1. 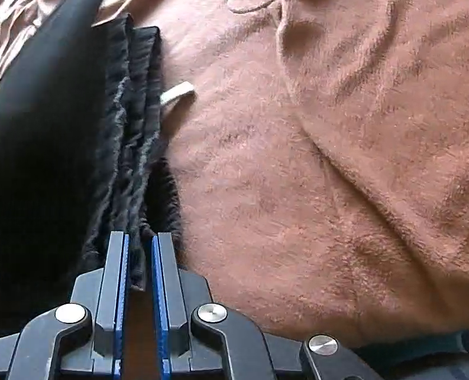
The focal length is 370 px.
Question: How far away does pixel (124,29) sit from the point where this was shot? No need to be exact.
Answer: Around 10in.

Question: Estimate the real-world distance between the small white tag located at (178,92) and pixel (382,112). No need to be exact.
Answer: Around 5in.

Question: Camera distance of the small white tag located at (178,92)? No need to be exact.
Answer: Around 10in.

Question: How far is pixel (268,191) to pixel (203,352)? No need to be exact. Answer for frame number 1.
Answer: Around 5in.

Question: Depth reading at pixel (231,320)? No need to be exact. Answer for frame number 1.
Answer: Around 3in.

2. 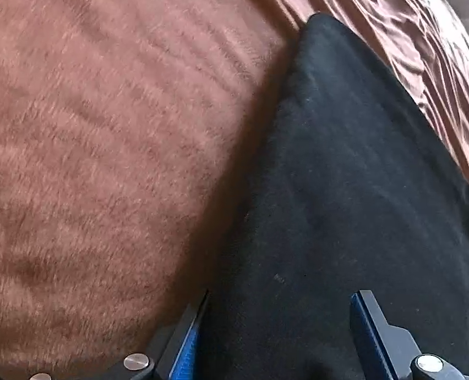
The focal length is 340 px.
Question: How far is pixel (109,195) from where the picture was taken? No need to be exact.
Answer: Around 5in.

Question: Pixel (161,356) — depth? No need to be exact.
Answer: Around 3in.

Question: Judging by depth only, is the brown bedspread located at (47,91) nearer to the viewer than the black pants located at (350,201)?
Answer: Yes.

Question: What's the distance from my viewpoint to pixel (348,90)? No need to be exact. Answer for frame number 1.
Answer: Around 7in.

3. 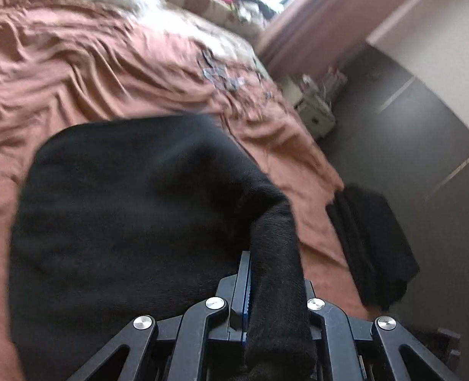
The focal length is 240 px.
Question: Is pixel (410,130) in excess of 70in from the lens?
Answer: No.

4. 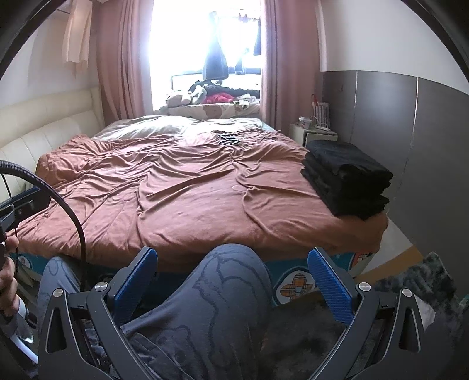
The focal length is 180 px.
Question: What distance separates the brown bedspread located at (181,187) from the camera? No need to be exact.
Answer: Around 18in.

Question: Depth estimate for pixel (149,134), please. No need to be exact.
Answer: Around 38in.

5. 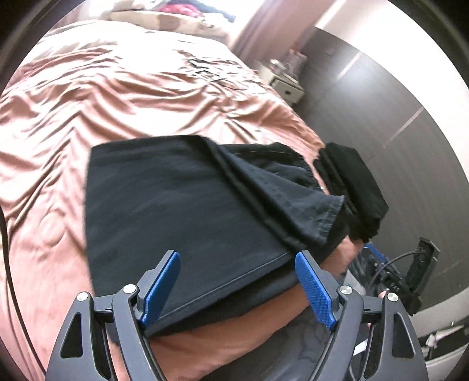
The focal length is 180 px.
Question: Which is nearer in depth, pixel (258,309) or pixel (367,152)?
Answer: Pixel (258,309).

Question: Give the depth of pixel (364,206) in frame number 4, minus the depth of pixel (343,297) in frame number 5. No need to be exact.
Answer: 12in.

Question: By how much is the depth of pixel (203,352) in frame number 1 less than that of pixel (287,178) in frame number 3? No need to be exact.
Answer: 19in.

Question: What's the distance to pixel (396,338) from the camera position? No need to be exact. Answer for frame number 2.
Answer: Around 3in.

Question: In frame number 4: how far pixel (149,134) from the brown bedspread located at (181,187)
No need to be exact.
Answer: Around 27in.

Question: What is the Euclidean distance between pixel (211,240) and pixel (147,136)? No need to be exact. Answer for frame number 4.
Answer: Around 35in.

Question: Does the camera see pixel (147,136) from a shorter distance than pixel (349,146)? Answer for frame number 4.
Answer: No.

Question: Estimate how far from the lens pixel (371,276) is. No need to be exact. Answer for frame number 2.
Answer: Around 6in.

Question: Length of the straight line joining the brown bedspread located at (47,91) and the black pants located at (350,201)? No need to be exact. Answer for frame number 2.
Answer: Around 6in.

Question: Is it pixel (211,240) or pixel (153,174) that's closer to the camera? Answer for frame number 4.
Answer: Pixel (211,240).

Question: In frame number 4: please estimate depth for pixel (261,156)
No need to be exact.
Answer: Around 26in.

